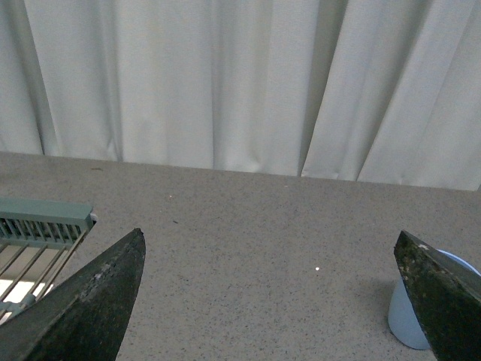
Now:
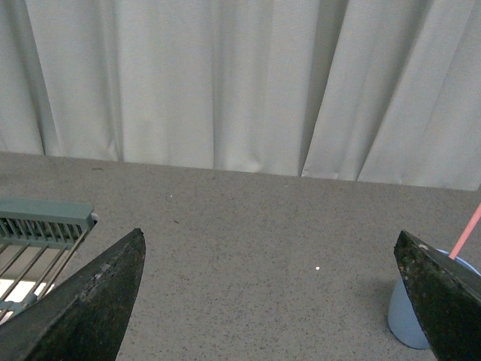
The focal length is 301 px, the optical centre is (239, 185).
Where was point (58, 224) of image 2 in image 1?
[58, 224]
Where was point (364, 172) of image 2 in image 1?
[363, 172]
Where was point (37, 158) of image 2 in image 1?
[36, 158]
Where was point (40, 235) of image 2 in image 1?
[39, 236]
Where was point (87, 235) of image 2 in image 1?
[86, 235]
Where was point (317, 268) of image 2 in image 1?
[317, 268]
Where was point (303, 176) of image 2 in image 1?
[302, 176]
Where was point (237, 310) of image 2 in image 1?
[236, 311]
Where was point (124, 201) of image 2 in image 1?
[123, 201]
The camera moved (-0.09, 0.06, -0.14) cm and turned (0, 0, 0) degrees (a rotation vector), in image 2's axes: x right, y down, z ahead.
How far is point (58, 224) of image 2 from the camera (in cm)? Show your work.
Same point in image 1: (58, 224)
Lens distortion: small
With the camera's turn undone = (58, 224) rotated by (0, 0, 0) degrees = (58, 224)
Disparity in x = 58 - 58 = 0 px, too small to triangulate
Estimated depth ≈ 49.7 cm
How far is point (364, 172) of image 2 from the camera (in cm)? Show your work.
Same point in image 1: (363, 172)
Lens distortion: small
With the camera's turn undone = (363, 172) rotated by (0, 0, 0) degrees = (363, 172)
Disparity in x = 363 - 364 = -1 px, too small to triangulate
Estimated depth ≈ 64.9 cm
